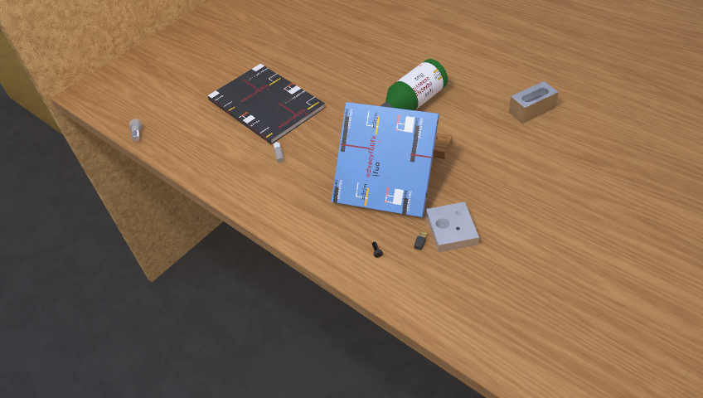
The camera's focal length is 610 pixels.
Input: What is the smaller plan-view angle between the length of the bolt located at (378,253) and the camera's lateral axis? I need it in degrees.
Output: 75 deg
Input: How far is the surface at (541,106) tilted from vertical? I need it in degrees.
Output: 0 deg
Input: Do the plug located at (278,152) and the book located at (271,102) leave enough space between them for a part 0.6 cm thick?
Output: yes
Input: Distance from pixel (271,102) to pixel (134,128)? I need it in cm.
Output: 28.1 cm
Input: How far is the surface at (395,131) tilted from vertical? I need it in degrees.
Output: 46 deg
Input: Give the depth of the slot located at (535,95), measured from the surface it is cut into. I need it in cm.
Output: 1.7 cm
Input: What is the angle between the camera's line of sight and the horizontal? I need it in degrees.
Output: 48 deg
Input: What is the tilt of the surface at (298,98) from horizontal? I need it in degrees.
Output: 0 deg
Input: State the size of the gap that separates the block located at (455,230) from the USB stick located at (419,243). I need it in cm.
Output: 0.9 cm
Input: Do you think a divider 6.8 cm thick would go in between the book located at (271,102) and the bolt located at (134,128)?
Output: yes
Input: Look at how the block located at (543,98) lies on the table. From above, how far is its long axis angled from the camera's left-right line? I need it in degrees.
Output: 29 deg
